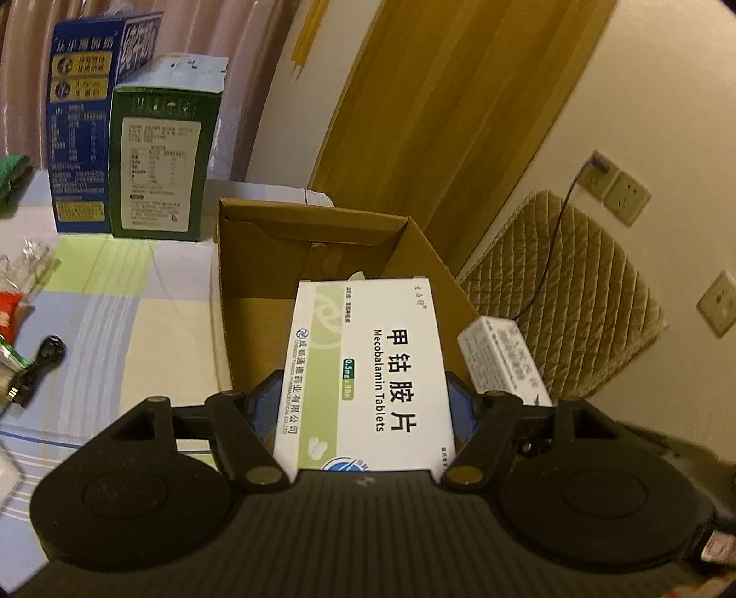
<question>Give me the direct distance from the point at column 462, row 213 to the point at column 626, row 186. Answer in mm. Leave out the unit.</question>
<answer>408</answer>
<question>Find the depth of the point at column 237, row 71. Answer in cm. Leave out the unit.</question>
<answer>100.8</answer>
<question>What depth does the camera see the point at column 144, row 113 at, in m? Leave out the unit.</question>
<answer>0.269</answer>
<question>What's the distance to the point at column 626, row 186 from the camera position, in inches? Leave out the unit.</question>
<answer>20.8</answer>
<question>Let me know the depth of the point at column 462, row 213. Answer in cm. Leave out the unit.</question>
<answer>80.6</answer>
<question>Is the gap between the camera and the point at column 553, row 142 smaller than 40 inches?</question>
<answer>yes</answer>
